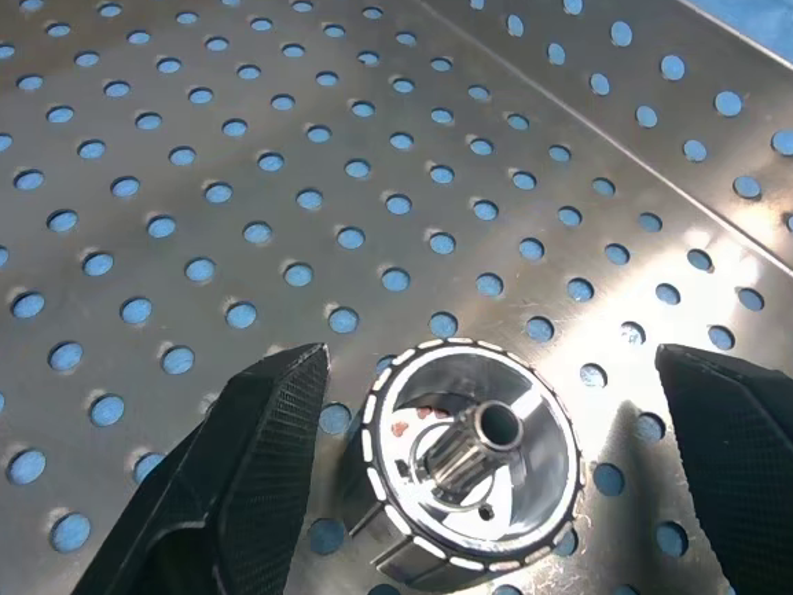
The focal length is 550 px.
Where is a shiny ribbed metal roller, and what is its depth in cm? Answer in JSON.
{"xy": [461, 477], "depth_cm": 9.0}
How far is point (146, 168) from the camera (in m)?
0.133
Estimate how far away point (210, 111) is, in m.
0.145
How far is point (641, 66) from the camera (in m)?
0.152
